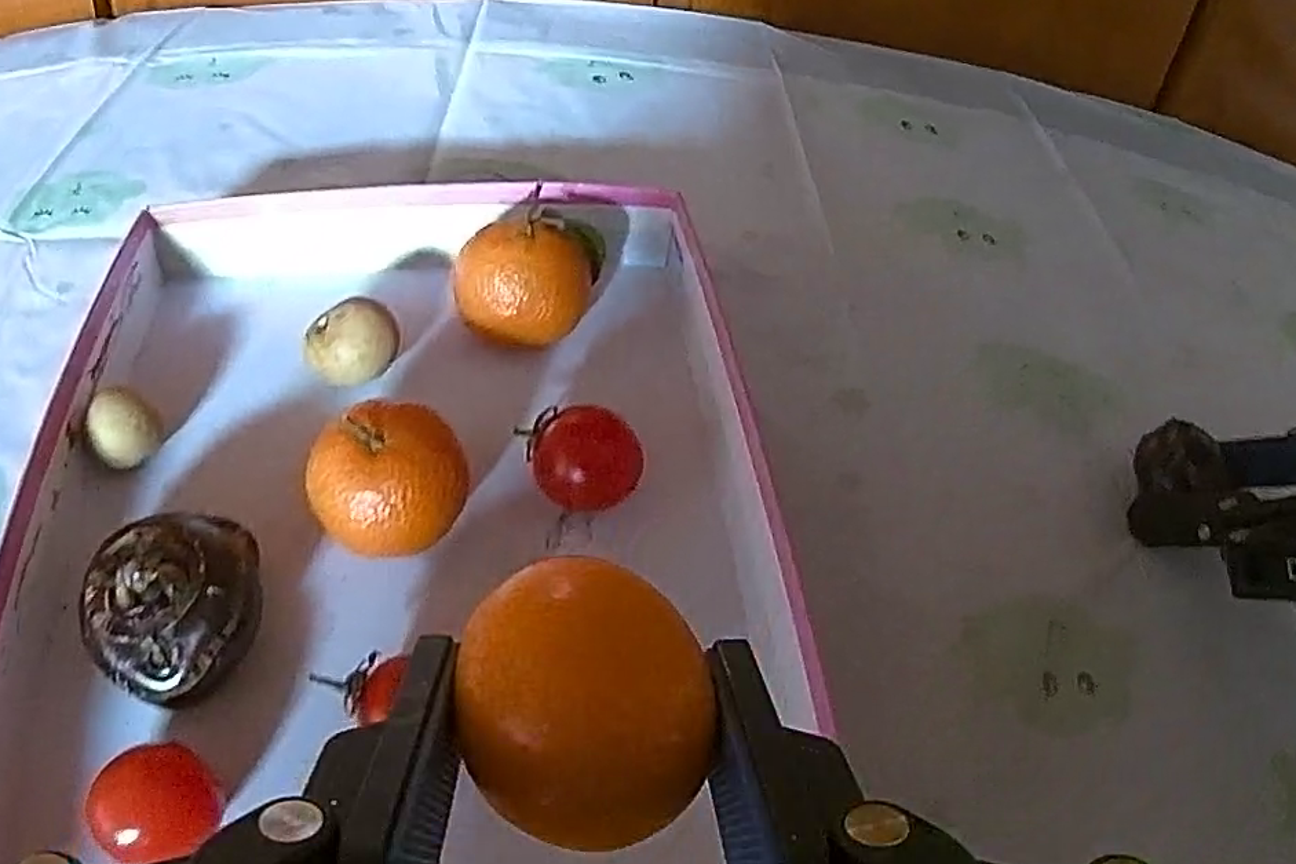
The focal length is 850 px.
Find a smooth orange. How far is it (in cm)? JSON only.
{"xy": [583, 704], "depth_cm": 9.7}
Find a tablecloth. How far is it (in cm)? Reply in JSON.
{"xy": [973, 250], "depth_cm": 34.0}
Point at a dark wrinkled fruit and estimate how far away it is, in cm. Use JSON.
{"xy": [170, 608], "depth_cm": 17.0}
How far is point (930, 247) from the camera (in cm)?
33.6
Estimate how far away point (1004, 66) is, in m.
0.492
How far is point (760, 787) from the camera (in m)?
0.081
